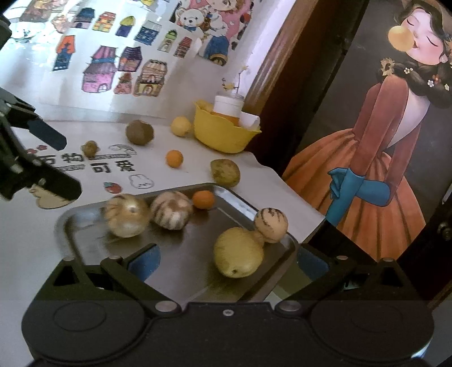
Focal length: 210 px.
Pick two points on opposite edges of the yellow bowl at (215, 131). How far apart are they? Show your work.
True size: about 16.5 cm
Opposite edges: (194, 117), (246, 145)
Apparent size = sqrt((246 - 194)^2 + (145 - 117)^2) = 59 px
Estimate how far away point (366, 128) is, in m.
0.612
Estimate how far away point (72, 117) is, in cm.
36.4
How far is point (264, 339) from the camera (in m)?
0.042
